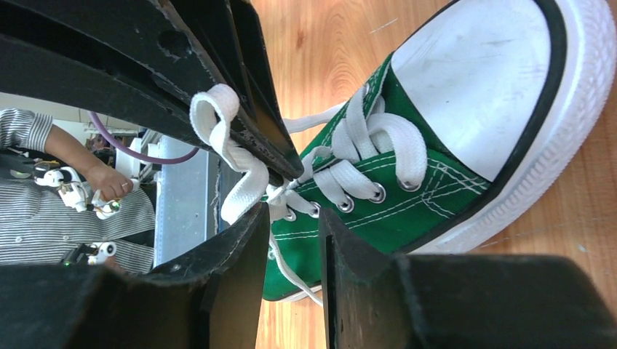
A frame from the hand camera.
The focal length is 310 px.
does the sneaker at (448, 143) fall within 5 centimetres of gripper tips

no

